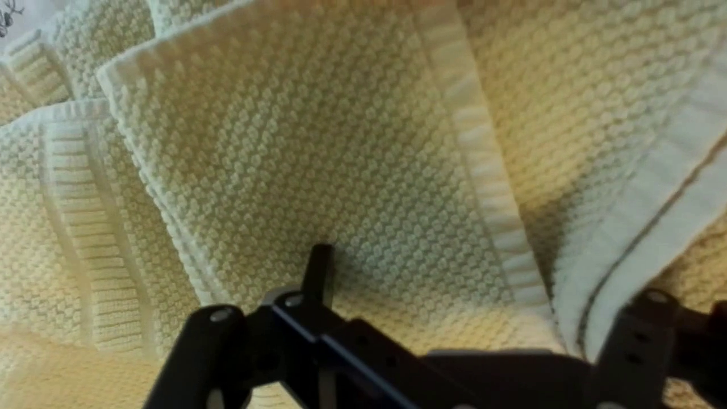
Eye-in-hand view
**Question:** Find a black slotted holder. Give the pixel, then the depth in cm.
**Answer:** I can't find the black slotted holder in this picture.

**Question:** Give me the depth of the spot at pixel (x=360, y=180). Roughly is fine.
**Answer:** Approximately 14 centimetres.

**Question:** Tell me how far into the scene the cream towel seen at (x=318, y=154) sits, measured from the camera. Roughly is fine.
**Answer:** Approximately 14 centimetres.

